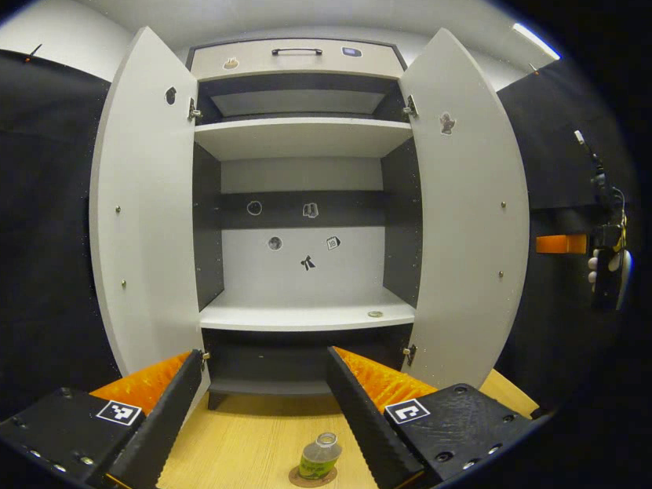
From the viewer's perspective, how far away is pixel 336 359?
5.29 inches

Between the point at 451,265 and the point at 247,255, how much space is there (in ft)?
1.707

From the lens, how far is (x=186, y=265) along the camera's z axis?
390 mm

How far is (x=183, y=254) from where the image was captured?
379mm

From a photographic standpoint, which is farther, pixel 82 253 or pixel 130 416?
pixel 82 253

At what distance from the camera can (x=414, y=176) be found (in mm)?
509

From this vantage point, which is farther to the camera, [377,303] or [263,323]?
[377,303]

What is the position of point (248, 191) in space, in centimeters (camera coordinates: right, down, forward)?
(-20.8, -16.5, 65.8)

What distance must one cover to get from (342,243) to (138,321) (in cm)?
56.7

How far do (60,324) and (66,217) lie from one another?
1.405 ft

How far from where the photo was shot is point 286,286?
709mm

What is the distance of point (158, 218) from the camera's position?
0.296 metres

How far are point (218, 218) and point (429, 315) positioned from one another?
1.874ft

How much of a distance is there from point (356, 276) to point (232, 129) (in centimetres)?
55.0

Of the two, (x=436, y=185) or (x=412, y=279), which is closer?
(x=436, y=185)

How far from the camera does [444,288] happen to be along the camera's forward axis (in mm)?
401

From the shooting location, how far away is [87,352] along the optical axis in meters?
0.523

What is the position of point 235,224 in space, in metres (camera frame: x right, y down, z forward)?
(-0.246, -0.064, 0.663)

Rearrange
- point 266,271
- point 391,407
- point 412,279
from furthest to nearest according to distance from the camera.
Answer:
point 266,271, point 412,279, point 391,407

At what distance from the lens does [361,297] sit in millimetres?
647

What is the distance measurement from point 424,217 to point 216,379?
0.614 meters

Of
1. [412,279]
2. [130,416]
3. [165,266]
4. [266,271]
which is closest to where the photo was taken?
[130,416]

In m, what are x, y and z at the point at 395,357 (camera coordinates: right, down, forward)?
(0.190, 0.317, 0.568)
